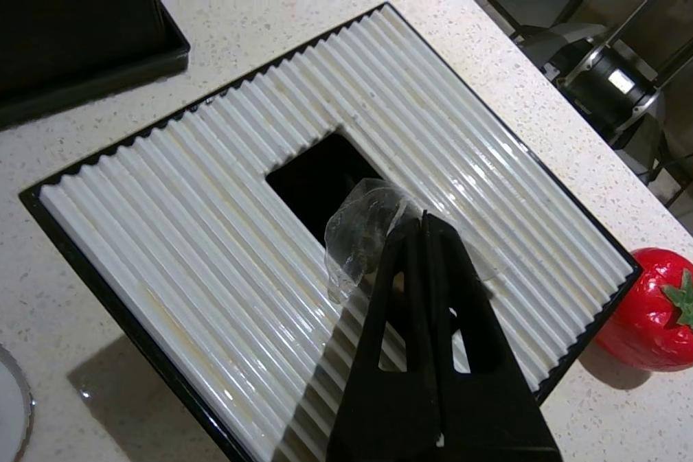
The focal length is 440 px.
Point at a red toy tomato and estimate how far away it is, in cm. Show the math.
Position in the image: (660, 333)
Edges: (646, 369), (692, 264)
Size in the image = √((692 − 646)² + (369 − 264)²) = 115 px
Actual size ≈ 7.0 cm
Depth = focal length × actual size / size in the image = 440 × 7.0 / 115 = 26.8 cm
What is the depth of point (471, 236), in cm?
13.7
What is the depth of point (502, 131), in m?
0.152
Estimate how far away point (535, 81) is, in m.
0.379
